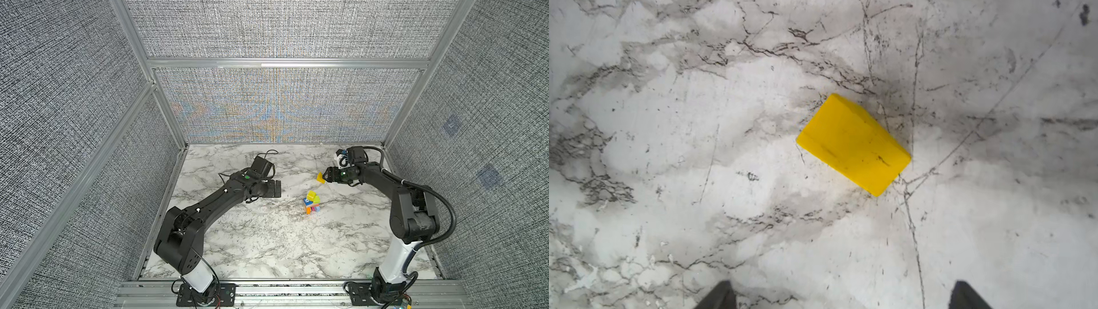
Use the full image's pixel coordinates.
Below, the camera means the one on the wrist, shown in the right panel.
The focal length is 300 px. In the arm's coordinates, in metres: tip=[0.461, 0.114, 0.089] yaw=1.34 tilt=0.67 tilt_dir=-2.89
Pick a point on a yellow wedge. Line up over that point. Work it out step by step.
Yellow wedge: pixel (854, 144)
Spot straight below the gripper: (887, 243)
Error right in the picture ≈ -0.011 m
Error up in the picture ≈ 0.050 m
Picture right, in the arm's axes = (cos(yaw), sin(yaw)) = (cos(1.34), sin(1.34)) = (0.229, 0.973)
Picture up, in the arm's axes = (-sin(yaw), cos(yaw)) = (-0.973, 0.229)
Move = error right × picture right + error up × picture up = -0.011 × (0.229, 0.973) + 0.050 × (-0.973, 0.229) = (-0.051, 0.001) m
Goal = tip + move = (0.461, 0.114) + (-0.051, 0.001) = (0.410, 0.115) m
Length of the move = √((-0.051)² + 0.001²) = 0.051 m
Lined up before the move (within 0.02 m)? 0.051 ≥ 0.02, so no
